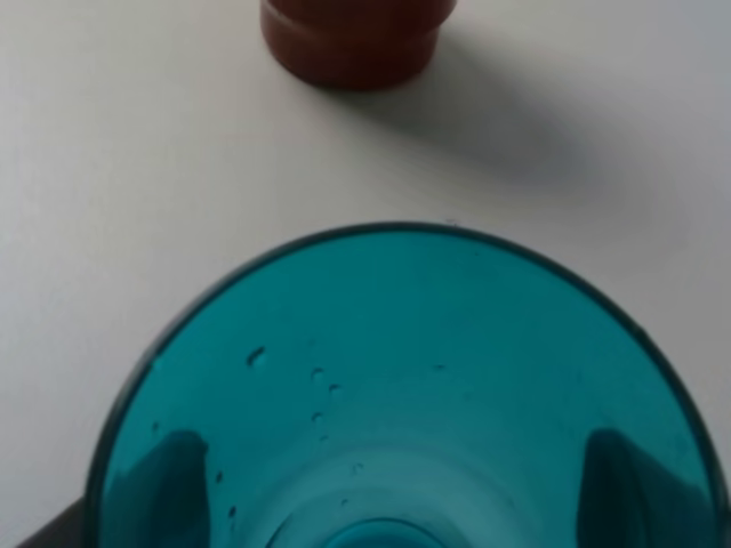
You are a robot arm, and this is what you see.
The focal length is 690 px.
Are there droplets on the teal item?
Yes, there are several small droplets on it.

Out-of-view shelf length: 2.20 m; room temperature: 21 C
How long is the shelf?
2.20 m

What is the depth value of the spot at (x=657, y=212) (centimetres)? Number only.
25.1

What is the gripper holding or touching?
Possibly the teal cup or bowl

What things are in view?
A translucent teal cup or bowl, the base of a reddish-brown object, and dark gripper fingers over a pale surface.

